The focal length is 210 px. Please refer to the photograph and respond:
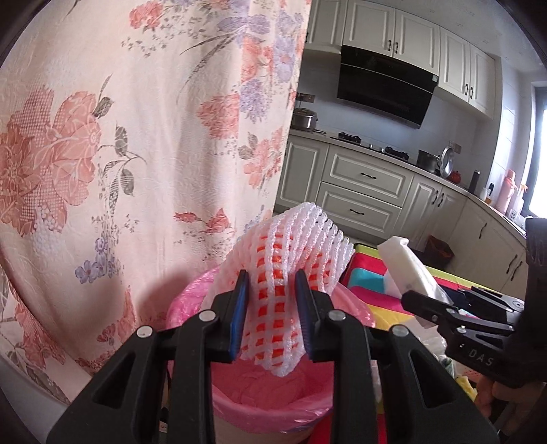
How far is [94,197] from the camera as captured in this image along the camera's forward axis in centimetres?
11.5

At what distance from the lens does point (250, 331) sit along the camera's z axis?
0.105m

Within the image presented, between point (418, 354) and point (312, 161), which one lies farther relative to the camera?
point (312, 161)

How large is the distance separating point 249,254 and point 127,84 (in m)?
0.188

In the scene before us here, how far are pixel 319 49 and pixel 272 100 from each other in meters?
1.682

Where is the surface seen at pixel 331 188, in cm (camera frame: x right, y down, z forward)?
(49.8, -30.5, 169.6)

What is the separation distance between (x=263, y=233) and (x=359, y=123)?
7.106 ft

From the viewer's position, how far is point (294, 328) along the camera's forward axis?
0.349 ft

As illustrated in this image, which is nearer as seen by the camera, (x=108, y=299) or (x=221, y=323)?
(x=221, y=323)

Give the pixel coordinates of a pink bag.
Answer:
(274,396)

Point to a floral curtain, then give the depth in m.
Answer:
(137, 137), 0.169 m

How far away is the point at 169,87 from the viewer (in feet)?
0.571

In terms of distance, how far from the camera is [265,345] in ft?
0.315

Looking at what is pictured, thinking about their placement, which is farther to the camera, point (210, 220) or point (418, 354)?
point (210, 220)

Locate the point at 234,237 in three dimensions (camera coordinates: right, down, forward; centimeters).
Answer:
(-6.7, 2.3, 36.8)

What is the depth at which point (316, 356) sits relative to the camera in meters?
0.065

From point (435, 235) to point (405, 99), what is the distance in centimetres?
127.6

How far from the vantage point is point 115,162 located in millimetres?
151

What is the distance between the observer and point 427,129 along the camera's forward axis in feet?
5.037
